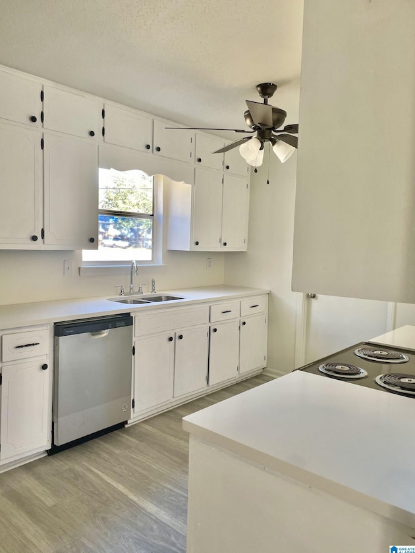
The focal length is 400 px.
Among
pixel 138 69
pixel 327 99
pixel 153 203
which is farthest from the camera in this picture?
pixel 153 203

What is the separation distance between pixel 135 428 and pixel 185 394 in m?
0.58

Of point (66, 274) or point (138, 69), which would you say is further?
point (66, 274)

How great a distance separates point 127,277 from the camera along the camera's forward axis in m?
3.69

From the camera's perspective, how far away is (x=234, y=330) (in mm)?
3902

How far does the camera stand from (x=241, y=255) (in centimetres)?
462

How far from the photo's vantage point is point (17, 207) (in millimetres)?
2623

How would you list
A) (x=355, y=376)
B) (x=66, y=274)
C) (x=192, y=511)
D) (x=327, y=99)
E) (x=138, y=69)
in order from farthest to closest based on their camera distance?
(x=66, y=274) → (x=138, y=69) → (x=355, y=376) → (x=192, y=511) → (x=327, y=99)

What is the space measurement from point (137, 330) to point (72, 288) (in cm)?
71

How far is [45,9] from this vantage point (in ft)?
6.22

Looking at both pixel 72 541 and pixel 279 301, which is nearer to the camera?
pixel 72 541

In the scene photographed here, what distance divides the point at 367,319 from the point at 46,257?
9.48ft

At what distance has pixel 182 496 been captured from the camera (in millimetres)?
2226

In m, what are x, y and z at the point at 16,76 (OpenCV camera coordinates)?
(-1.23, -1.30, 2.56)

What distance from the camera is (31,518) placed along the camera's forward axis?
6.58 ft

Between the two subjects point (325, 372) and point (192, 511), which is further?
point (325, 372)

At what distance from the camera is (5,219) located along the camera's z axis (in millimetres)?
2574

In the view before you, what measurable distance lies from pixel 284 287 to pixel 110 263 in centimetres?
185

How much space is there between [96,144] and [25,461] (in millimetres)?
2262

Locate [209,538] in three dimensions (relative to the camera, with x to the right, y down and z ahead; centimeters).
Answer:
(1, 75, 113)

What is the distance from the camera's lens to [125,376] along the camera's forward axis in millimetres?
2925

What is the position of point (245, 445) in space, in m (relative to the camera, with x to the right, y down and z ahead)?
(0.10, 0.44, 1.04)

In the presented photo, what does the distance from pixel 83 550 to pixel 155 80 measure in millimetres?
2726
